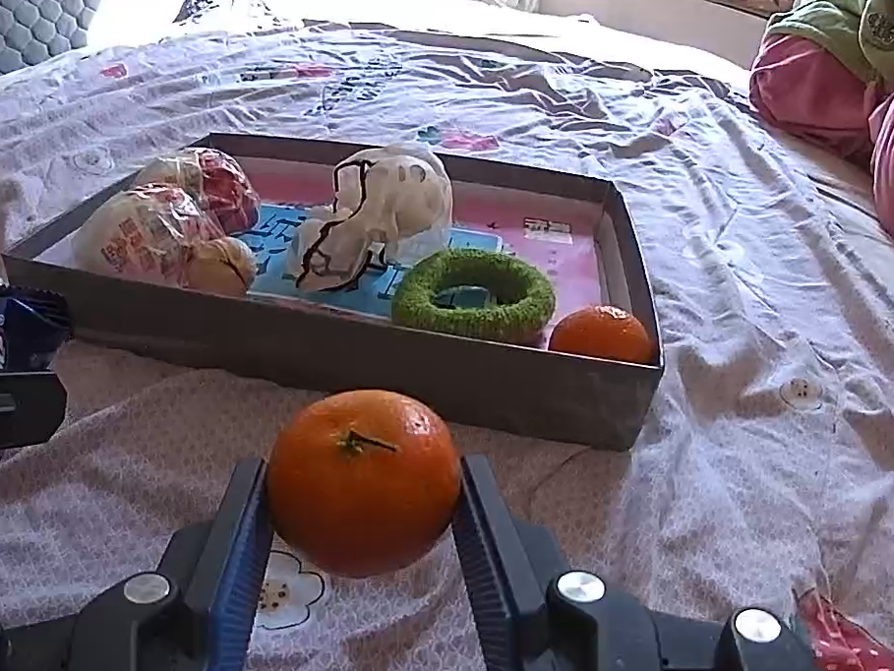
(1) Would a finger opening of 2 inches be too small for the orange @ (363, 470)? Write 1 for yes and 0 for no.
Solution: 0
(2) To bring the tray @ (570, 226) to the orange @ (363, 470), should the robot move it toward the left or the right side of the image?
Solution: Left
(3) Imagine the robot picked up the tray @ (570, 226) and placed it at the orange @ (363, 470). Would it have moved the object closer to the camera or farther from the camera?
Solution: Closer
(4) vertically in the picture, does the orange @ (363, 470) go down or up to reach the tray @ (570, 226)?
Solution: Up
